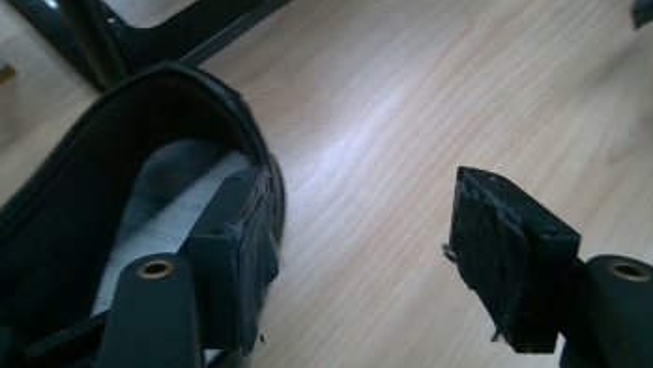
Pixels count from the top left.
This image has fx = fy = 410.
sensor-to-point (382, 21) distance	11 inches
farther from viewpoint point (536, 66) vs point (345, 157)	point (536, 66)
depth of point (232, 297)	3 inches
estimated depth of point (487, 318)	8 inches
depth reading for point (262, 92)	9 inches
